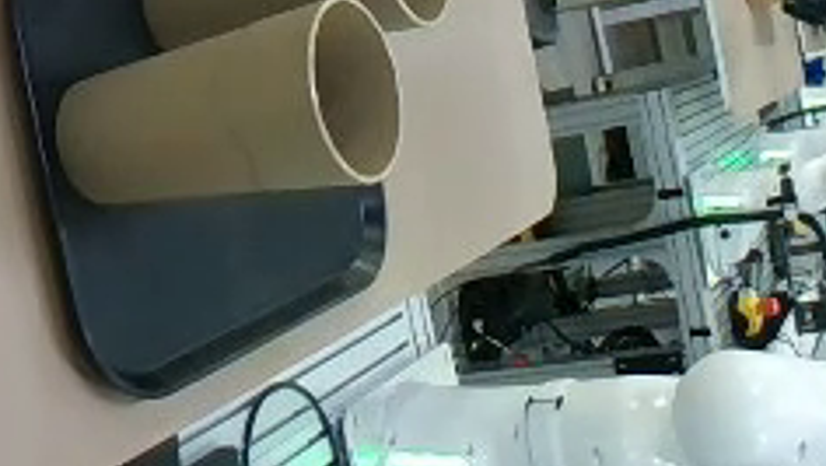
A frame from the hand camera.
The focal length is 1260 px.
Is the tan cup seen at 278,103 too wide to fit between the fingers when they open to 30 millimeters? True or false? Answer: true
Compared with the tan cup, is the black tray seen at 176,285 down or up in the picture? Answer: down
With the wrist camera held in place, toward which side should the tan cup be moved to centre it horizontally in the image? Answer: right
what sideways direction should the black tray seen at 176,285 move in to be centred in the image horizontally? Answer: right
